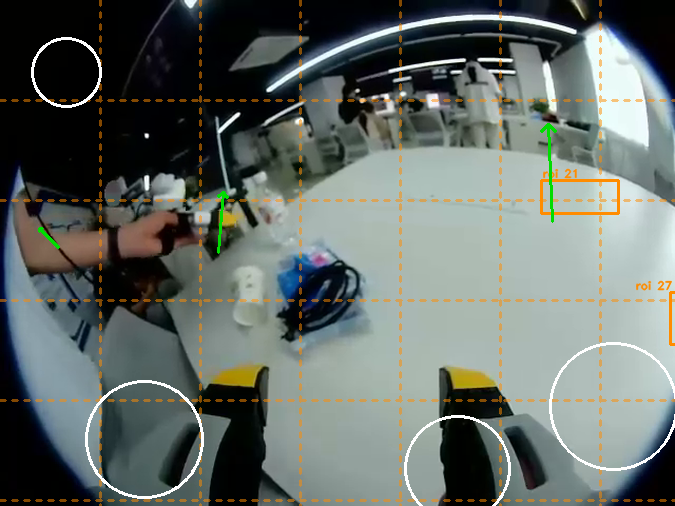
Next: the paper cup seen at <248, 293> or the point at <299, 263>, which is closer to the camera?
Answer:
The paper cup seen at <248, 293>.
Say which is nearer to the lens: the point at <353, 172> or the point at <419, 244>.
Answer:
The point at <419, 244>.
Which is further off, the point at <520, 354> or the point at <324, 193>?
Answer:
The point at <324, 193>.
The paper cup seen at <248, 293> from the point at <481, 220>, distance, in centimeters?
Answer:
Around 43.1 cm.
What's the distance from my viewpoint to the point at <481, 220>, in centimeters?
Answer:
Around 36.9 cm.
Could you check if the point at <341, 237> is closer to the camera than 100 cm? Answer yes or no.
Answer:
Yes.
